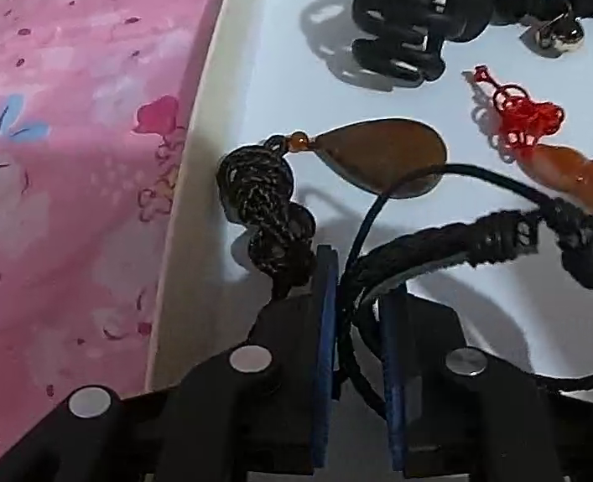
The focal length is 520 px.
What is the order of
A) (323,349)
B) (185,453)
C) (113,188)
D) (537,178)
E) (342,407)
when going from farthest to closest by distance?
(113,188), (537,178), (342,407), (323,349), (185,453)

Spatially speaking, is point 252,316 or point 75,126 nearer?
point 252,316

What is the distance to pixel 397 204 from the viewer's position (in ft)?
0.520

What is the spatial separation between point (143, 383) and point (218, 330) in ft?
0.094

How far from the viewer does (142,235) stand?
6.55 inches

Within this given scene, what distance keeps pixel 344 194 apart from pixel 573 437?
11.0 centimetres

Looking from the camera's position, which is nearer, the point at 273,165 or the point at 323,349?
the point at 323,349

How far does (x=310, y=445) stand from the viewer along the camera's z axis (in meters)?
0.069

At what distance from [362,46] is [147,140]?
8.5 centimetres

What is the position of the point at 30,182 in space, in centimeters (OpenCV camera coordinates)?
(-10.1, -1.8, 17.8)

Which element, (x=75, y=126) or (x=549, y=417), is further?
(x=75, y=126)

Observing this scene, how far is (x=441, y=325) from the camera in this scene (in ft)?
0.301

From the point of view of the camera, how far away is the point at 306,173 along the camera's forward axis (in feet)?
0.551

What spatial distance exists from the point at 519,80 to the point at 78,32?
0.638ft

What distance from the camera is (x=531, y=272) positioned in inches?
5.63

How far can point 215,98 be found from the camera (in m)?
0.153

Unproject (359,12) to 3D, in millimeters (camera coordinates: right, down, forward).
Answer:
(21, -77, 161)

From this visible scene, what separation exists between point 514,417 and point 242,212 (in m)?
0.102

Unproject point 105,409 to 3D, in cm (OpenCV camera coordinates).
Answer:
(-2.8, 2.6, 7.1)

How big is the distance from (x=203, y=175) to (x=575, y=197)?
0.116 metres

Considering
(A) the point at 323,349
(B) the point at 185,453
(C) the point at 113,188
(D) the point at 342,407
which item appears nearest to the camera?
(B) the point at 185,453

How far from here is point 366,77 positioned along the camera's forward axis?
18.3 cm

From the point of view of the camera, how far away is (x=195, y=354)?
0.437 feet
